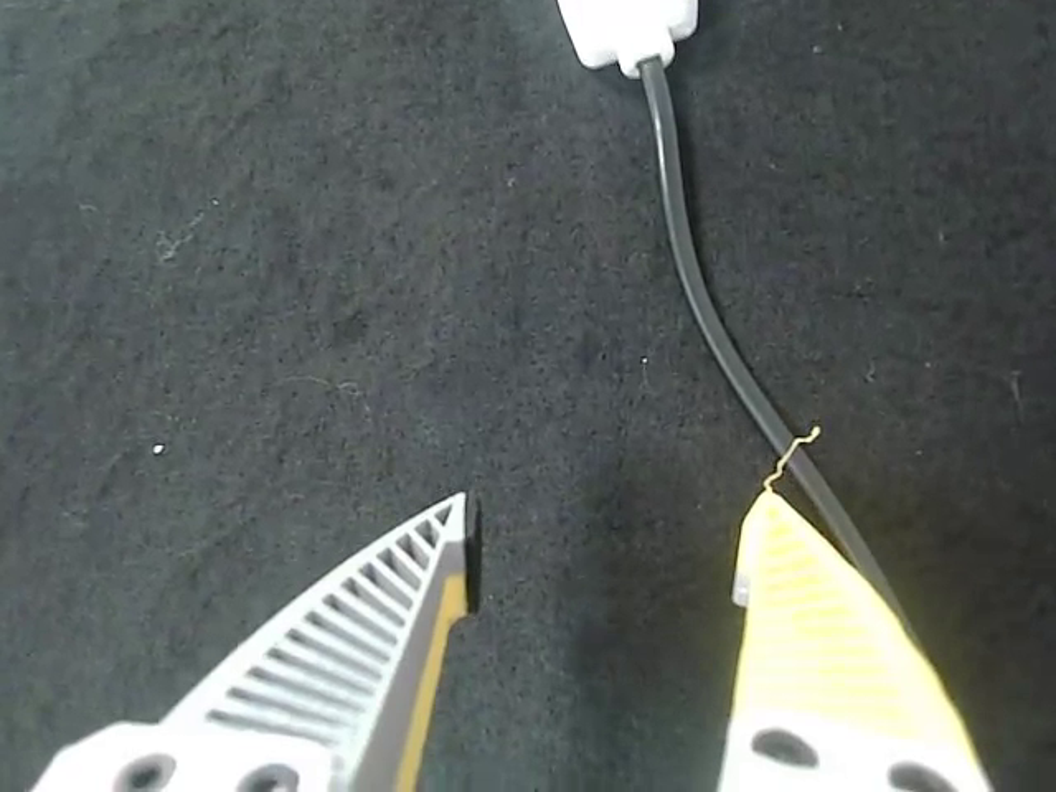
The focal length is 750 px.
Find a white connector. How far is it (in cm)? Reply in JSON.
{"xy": [614, 32], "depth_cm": 16.9}
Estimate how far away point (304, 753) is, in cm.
7.2
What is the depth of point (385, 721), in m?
0.082
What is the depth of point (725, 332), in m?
0.158
